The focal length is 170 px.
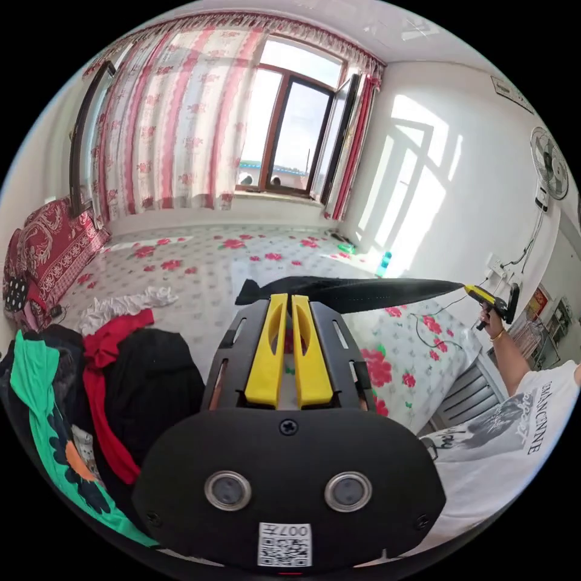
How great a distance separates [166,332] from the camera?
2.037 feet

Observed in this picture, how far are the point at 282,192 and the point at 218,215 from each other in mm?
865

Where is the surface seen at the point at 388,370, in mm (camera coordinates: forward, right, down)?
(732, 482, 382)

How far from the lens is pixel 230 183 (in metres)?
1.40

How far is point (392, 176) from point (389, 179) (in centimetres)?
5.1

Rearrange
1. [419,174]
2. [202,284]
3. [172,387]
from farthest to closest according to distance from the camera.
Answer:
1. [419,174]
2. [202,284]
3. [172,387]

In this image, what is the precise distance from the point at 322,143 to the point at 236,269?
1.93m

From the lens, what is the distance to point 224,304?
0.88 meters

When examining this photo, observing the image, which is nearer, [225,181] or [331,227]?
[225,181]

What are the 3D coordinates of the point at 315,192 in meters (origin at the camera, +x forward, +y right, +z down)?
(1.970, 0.277, -1.329)

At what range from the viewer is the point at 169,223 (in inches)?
55.44

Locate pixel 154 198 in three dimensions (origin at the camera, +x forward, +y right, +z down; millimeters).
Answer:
(1107, -1299, -890)

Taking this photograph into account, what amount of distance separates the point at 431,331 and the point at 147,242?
2.60m

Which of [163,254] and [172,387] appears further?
[163,254]

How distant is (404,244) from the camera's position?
149.9cm

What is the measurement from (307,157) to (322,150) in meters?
0.21

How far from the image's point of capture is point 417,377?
0.70 metres

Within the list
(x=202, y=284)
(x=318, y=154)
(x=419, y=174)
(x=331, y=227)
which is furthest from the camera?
(x=331, y=227)

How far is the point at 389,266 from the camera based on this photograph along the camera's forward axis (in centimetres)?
166.0

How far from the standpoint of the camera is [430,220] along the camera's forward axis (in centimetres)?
118.8

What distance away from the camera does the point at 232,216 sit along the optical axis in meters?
1.69

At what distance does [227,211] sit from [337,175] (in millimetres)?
1310

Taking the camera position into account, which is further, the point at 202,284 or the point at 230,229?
the point at 230,229
